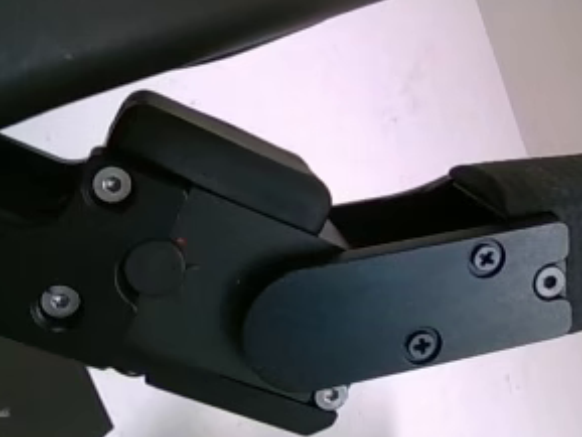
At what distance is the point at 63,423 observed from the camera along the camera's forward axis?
118 millimetres

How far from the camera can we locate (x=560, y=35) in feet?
1.358

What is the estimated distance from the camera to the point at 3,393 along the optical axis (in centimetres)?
11.1

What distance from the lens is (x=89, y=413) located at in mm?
123

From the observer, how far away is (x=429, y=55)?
329 millimetres

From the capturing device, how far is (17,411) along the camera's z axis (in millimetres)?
112

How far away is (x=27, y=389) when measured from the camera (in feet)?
0.375

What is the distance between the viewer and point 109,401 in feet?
0.531

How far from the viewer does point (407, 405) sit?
10.76 inches
